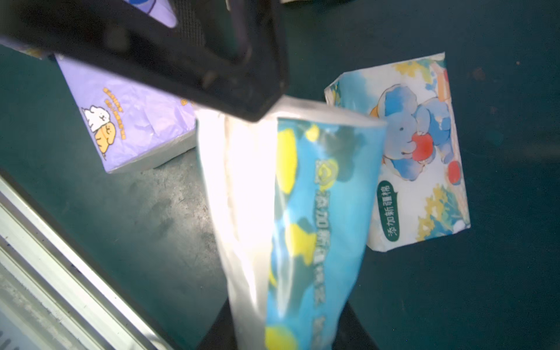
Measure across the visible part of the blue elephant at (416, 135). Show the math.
Physical span ≈ 6.3 cm
Edges: (403, 85), (424, 165)
Span in the image = √((424 − 403)² + (165 − 85)²) = 83 px
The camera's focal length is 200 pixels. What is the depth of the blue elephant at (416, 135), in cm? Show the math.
Depth = focal length × physical span ÷ span in the image = 200 × 6.3 ÷ 83 = 15.2 cm
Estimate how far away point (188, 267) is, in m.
0.211
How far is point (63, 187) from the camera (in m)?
0.207
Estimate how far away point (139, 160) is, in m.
0.156
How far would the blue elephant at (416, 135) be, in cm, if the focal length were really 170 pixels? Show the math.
Depth = focal length × physical span ÷ span in the image = 170 × 6.3 ÷ 83 = 12.9 cm
